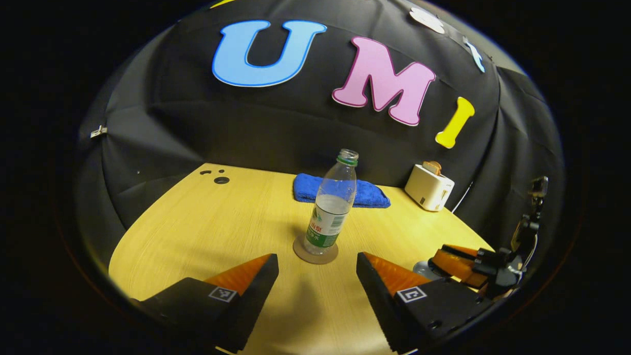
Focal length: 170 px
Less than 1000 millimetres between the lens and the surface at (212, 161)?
Yes.

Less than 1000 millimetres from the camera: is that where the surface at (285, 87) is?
Yes.

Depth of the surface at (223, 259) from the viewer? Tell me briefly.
From the lens, the surface at (223, 259) is about 221 millimetres away.

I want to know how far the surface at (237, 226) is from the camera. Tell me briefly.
From the lens, the surface at (237, 226) is about 306 millimetres away.

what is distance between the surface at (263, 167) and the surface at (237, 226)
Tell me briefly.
A string stretched from the surface at (263, 167) to the surface at (237, 226) would measure 323 millimetres.

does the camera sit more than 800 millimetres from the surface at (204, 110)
No.

